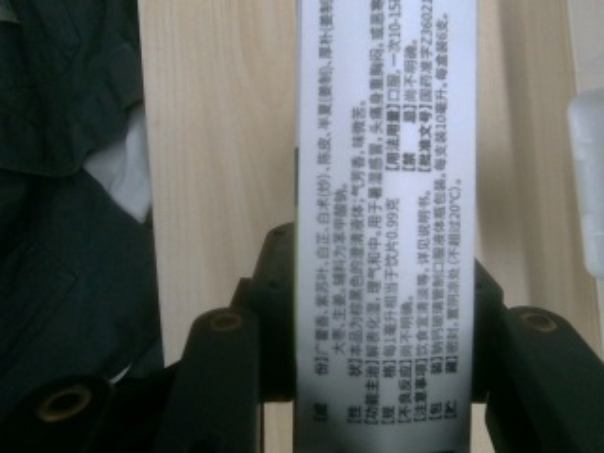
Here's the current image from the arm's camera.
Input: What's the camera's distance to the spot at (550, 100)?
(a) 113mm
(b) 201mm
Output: b
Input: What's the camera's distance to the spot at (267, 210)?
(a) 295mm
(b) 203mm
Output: b
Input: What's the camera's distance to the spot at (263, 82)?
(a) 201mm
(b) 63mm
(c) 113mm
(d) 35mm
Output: a
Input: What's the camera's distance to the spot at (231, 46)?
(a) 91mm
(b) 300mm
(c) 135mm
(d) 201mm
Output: d
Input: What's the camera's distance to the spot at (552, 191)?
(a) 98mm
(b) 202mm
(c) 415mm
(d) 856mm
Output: b
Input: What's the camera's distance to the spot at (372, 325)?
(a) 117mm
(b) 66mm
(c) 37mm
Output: b
